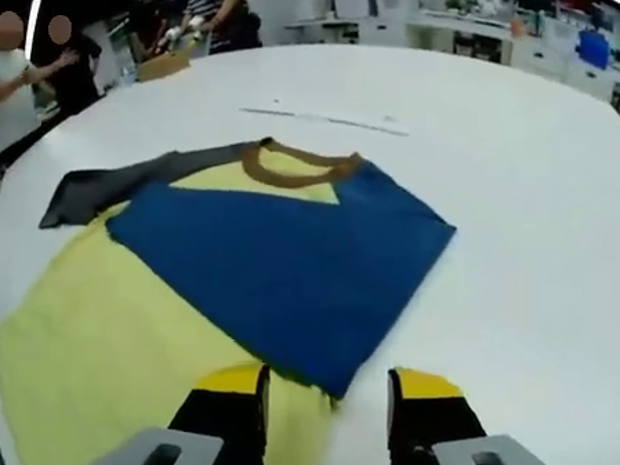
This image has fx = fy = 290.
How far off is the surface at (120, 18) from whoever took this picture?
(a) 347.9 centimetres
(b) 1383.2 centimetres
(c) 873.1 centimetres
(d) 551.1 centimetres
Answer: a
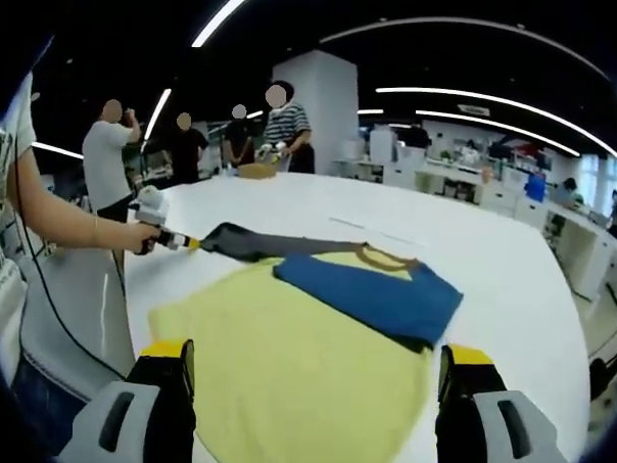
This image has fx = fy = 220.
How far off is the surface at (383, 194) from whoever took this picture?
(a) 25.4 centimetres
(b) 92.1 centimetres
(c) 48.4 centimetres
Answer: b
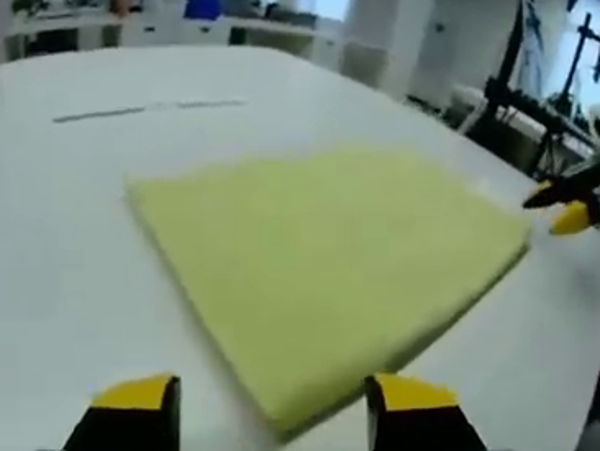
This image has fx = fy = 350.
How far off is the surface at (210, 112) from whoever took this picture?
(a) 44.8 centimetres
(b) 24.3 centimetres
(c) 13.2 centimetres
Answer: a
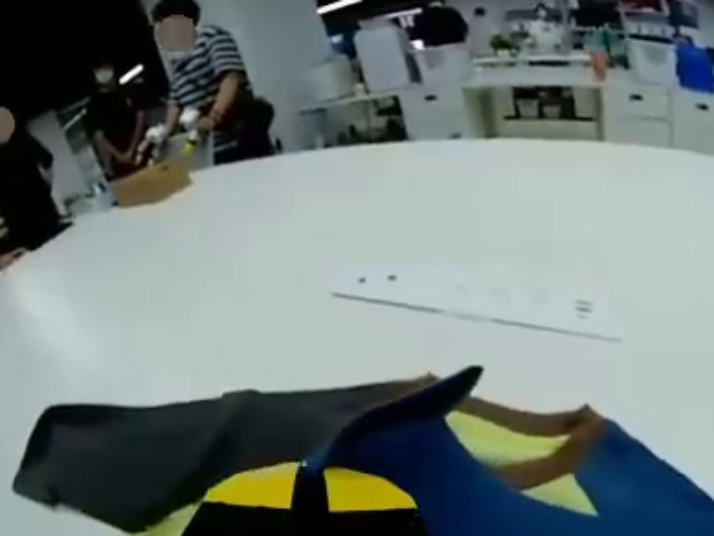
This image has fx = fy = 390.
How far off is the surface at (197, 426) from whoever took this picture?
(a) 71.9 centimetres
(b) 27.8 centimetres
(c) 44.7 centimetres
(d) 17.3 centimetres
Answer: b
